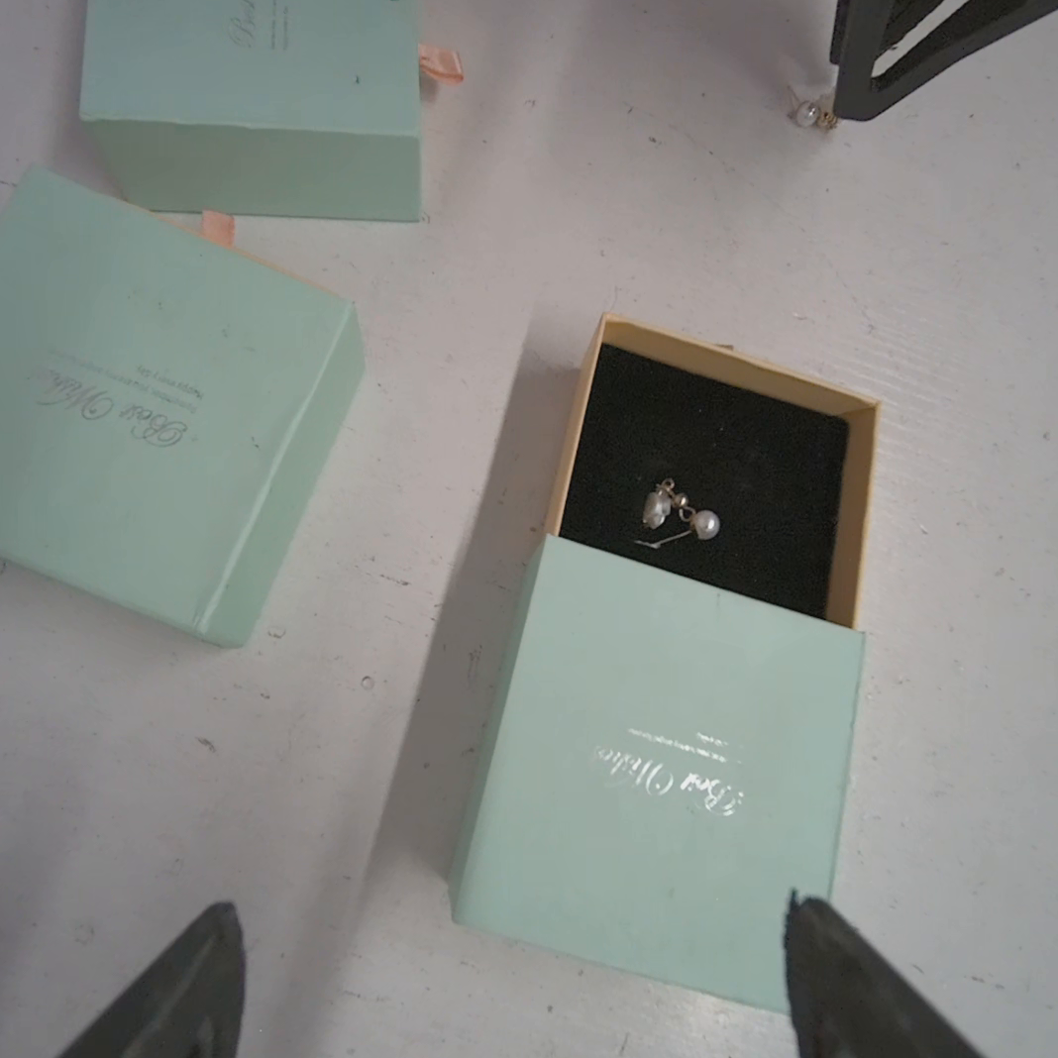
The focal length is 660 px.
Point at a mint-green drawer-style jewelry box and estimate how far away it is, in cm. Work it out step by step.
Location: (114, 421)
Edges: (42, 573), (189, 232)
Size in the image = √((189 − 42)² + (573 − 232)²) = 371 px
Actual size ≈ 8.6 cm
Depth = focal length × actual size / size in the image = 660 × 8.6 / 371 = 15.3 cm
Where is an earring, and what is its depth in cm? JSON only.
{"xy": [662, 500], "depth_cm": 20.5}
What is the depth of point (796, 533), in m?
0.21
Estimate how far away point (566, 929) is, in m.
0.16
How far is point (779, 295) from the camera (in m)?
0.23
